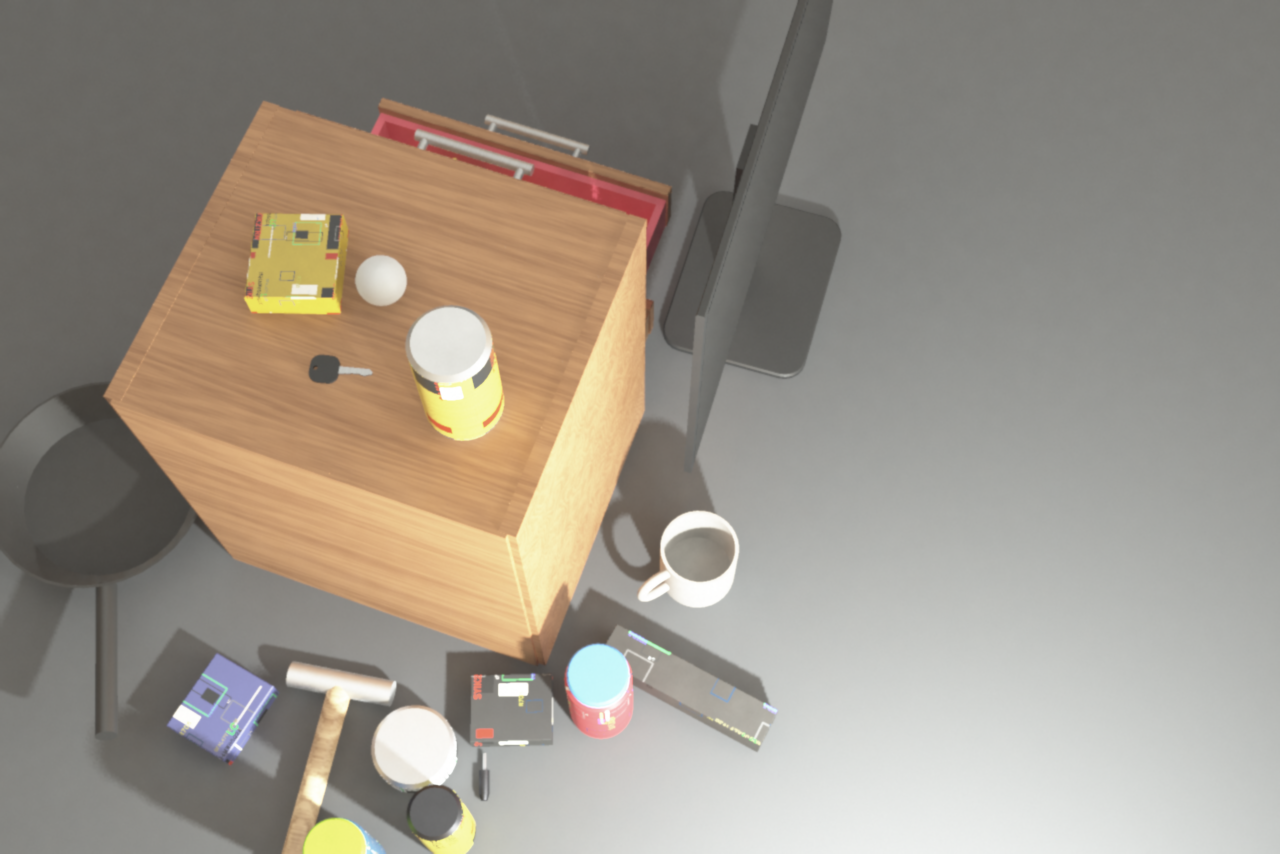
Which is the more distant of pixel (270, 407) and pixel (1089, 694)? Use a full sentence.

Comparing pixel (1089, 694) and pixel (270, 407), the more distant object is pixel (1089, 694).

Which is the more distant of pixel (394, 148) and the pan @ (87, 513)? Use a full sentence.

Comparing the pan @ (87, 513) and pixel (394, 148), the more distant object is the pan @ (87, 513).

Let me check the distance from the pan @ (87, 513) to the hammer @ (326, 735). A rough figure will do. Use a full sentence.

distance from the pan @ (87, 513) to the hammer @ (326, 735) is roughly 38 cm

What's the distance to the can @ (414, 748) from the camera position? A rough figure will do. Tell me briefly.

The depth at the can @ (414, 748) is 154 cm.

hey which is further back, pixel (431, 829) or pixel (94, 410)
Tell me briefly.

For pixel (431, 829) versus pixel (94, 410), the deeper object is pixel (94, 410).

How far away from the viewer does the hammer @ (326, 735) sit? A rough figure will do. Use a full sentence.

The camera's distance to the hammer @ (326, 735) comes out to 156 cm.

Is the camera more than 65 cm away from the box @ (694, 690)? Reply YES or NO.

YES

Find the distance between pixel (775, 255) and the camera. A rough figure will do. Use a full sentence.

As far as I can tell, pixel (775, 255) is 179 cm from the camera.

